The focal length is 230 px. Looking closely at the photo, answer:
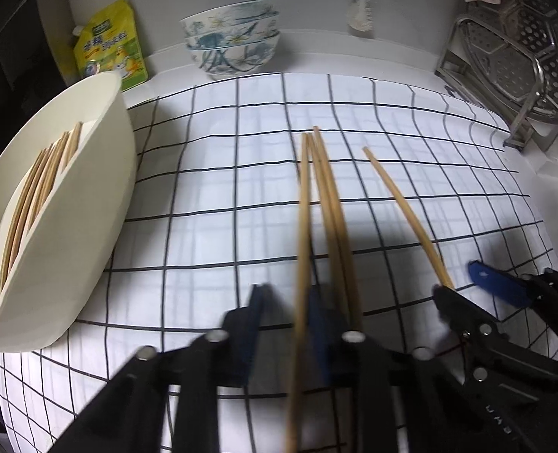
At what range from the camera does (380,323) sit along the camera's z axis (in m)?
0.117

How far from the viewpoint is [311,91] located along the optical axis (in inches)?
8.04

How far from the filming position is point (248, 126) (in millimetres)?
197

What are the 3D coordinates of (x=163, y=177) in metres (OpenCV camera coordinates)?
(-0.093, -0.040, 0.169)

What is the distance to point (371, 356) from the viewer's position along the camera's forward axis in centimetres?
6.3

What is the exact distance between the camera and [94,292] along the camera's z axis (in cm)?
12.3

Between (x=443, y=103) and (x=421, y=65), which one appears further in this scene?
(x=421, y=65)

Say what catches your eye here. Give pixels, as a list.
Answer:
- cream tub [75,215]
- yellow refill pouch [110,47]

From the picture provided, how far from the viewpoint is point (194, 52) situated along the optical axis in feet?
0.658

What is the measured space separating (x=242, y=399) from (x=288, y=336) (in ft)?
0.147

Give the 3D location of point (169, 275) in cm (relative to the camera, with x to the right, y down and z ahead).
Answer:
(-6.8, 3.0, 13.2)

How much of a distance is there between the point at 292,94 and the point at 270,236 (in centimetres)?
15.2

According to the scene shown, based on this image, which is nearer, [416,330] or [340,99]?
[416,330]

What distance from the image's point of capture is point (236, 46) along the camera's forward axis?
0.191 m

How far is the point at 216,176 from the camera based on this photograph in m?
0.168

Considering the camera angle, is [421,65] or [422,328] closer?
[422,328]

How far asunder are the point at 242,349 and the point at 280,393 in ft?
0.179

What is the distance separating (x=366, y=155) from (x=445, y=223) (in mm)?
86
